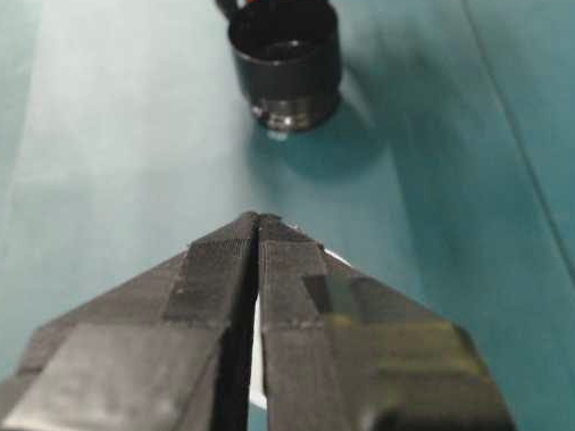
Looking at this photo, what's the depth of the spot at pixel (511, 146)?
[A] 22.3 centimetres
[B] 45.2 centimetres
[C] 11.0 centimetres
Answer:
[B]
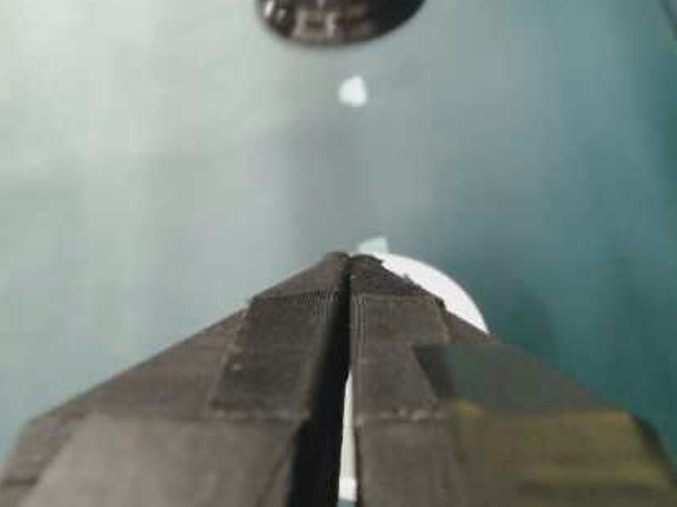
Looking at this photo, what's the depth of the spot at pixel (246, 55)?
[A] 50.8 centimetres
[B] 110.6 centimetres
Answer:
[A]
